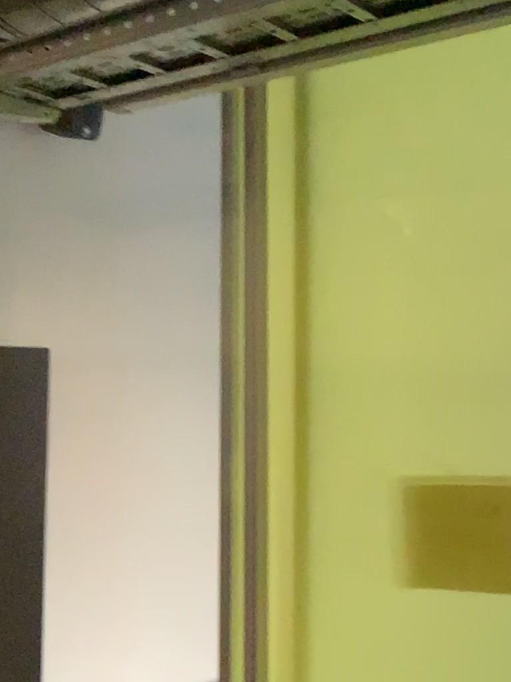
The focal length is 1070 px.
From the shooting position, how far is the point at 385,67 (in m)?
2.29

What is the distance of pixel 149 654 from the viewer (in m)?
3.70

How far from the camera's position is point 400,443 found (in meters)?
2.24

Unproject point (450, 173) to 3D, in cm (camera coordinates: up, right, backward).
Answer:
(35, 41, -219)

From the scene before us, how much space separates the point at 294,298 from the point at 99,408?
1.44 metres

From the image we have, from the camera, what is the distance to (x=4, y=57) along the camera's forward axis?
200 centimetres

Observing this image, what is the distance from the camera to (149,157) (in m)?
3.74

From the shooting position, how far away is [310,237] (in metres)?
2.41

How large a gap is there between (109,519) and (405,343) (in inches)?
69.6

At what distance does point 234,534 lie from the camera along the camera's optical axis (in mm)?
2486

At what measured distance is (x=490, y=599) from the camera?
6.87 ft

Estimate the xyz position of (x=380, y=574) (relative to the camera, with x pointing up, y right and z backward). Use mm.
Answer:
(-491, 264, -2260)

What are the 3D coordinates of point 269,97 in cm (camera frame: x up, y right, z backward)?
(57, 3, -247)

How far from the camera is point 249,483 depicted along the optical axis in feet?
8.11
